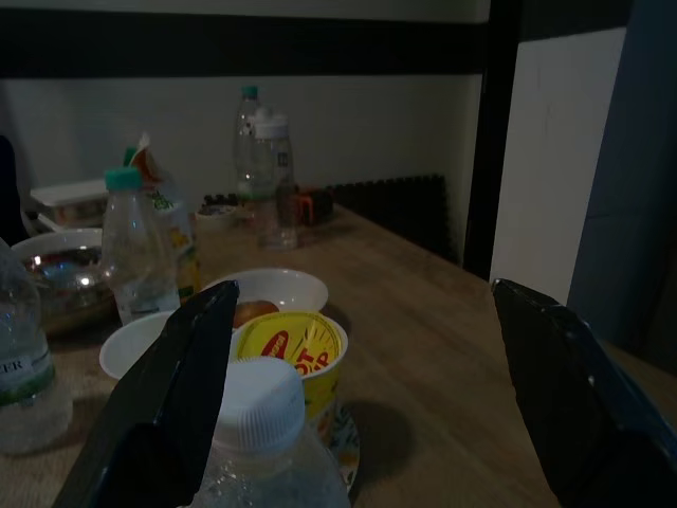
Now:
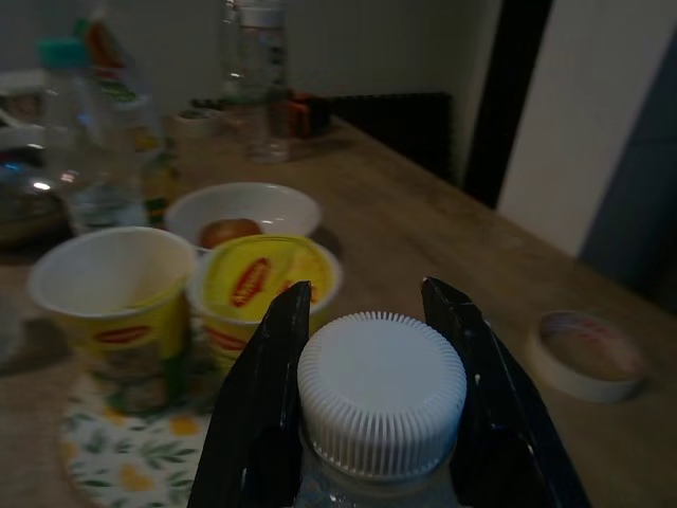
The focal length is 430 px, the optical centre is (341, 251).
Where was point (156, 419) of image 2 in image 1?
hidden
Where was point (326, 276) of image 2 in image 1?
[335, 344]
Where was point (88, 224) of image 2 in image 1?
[133, 312]
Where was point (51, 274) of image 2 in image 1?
[111, 352]
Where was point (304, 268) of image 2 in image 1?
[317, 338]
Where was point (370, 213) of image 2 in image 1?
[373, 289]
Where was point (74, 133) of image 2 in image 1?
[127, 238]
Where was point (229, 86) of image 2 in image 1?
[242, 186]
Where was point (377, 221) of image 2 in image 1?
[379, 297]
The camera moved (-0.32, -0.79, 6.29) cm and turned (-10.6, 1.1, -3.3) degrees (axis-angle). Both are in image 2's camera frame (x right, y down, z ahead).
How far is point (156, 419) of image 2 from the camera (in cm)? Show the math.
Same point in image 1: hidden, so can't triangulate
Estimated depth ≈ 28.2 cm
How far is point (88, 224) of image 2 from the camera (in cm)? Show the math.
Same point in image 1: (133, 312)
Lens distortion: small
Corrected for the turn = (133, 312) rotated by (10.6, -1.1, 3.3) degrees = (123, 220)
Parallax in x = 123 - 88 = 35 px
Pixels from centre = 123 - 341 = -218 px
Depth = (focal length × move right - pixels from centre × move ahead) / parallax = (430 × (-0.32) - (-218) × 6.29) / 35 = (-137.6 - (-1371.22)) / 35 = 1233.62 / 35 = 35.2 cm
